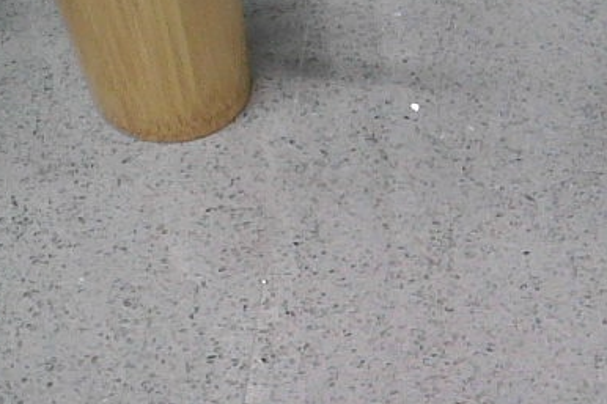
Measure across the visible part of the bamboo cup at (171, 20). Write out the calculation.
Physical span ~ 7.2 cm
Edge pixels: (70, 32), (242, 13)
Apparent span = sqrt((242 - 70)**2 + (32 - 13)**2) = 173 px
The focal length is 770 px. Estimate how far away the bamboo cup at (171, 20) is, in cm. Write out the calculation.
Distance from the camera = focal length * physical span / apparent span = 770 * 7.2 / 173 = 32.0 cm
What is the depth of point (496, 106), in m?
0.414
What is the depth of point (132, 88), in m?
0.347
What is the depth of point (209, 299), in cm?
33.6
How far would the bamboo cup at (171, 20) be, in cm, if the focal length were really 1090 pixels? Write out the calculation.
Distance from the camera = focal length * physical span / apparent span = 1090 * 7.2 / 173 = 45.4 cm
